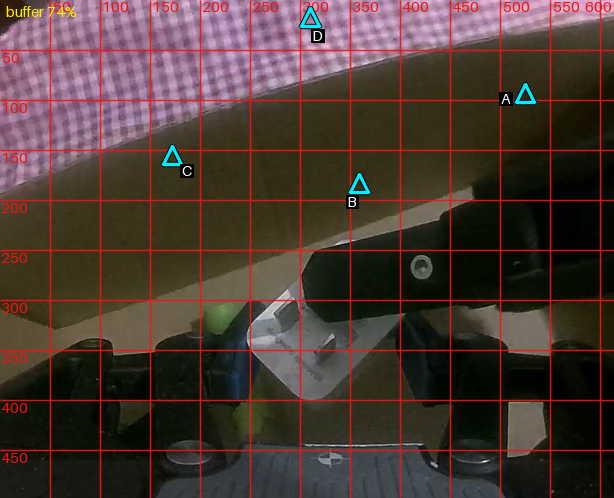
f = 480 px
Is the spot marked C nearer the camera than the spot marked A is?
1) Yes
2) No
1) Yes
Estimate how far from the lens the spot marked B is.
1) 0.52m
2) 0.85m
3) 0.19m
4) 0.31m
3) 0.19m
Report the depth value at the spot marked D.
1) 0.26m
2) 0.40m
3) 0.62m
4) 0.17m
1) 0.26m
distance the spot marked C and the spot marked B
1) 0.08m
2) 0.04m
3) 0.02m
1) 0.08m
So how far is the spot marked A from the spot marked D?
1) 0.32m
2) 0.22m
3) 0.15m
3) 0.15m
